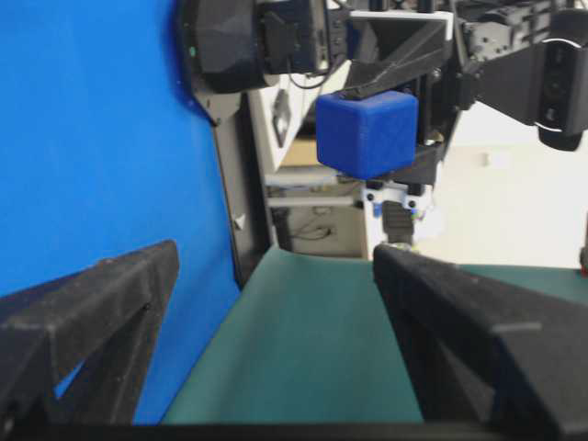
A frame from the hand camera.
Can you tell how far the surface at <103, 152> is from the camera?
56.6 cm.
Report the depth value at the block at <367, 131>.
29.8 cm.
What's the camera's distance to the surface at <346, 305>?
87.0 cm.
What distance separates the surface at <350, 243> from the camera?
299.4 cm.
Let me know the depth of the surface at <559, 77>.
37.8 cm.
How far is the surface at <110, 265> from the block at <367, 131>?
19.5 cm.
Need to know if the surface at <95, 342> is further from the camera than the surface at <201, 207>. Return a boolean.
False
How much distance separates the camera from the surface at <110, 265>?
12.8 cm.
